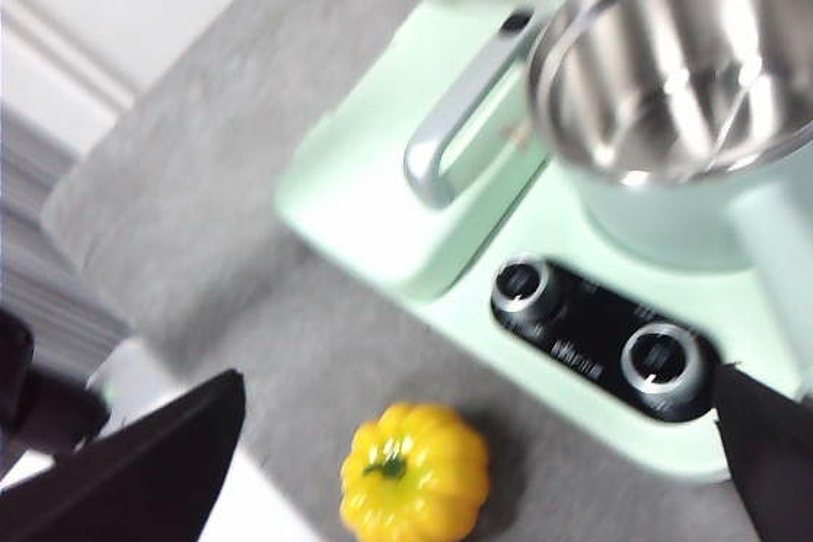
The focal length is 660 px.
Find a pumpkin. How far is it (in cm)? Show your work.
Position in the image: (415, 481)
Edges: (341, 479), (488, 485)
Size in pixels = √((488 - 341)² + (485 - 479)²) = 147 px
Actual size ≈ 8.1 cm
Depth = focal length × actual size / size in pixels = 660 × 8.1 / 147 = 36.4 cm
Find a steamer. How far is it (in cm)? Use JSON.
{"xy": [714, 59], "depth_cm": 31.8}
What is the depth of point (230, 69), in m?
0.768
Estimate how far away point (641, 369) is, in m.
0.298
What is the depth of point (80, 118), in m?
1.428
